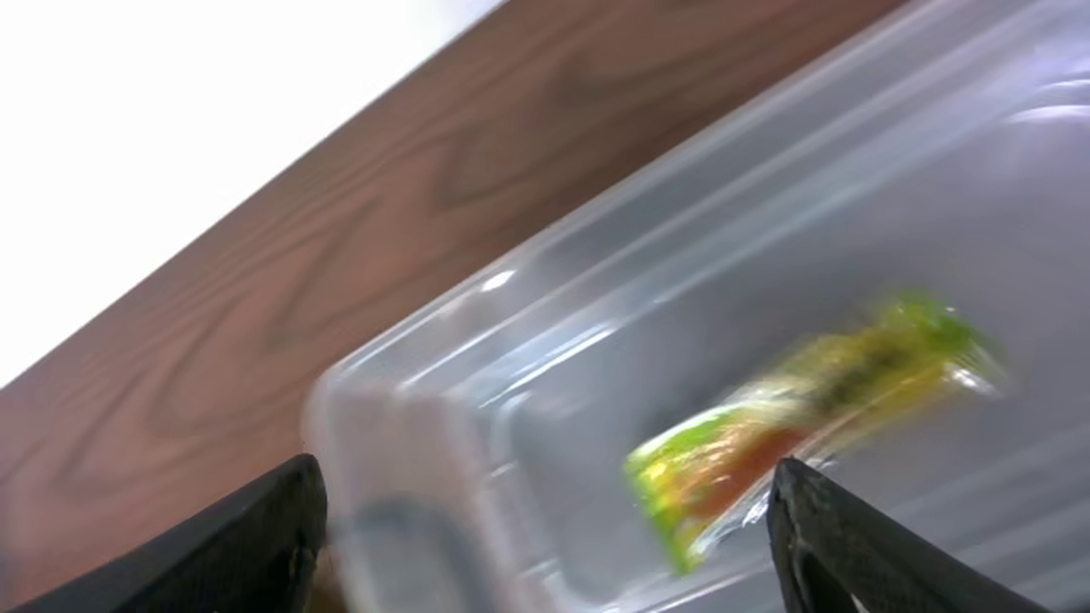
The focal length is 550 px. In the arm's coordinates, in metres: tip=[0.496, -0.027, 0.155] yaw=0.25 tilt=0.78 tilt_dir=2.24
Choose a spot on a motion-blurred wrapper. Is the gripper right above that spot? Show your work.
Motion-blurred wrapper: at (860, 380)
Spot straight below the gripper: (676, 477)
Offset right in the image ≈ 0.071 m
Offset up in the image ≈ 0.037 m
Image right, in the arm's axes = (cos(yaw), sin(yaw)) = (cos(0.25), sin(0.25)) = (0.969, 0.247)
Image up, in the arm's axes = (-sin(yaw), cos(yaw)) = (-0.247, 0.969)
Move = offset right * image right + offset up * image up = 0.071 * (0.969, 0.247) + 0.037 * (-0.247, 0.969) = (0.060, 0.053) m
Target = tip + move = (0.496, -0.027) + (0.060, 0.053) = (0.556, 0.026) m
Length of the move = sqrt(0.060^2 + 0.053^2) = 0.080 m
Lined up (within 0.02 m)? 0.080 >= 0.02, so no
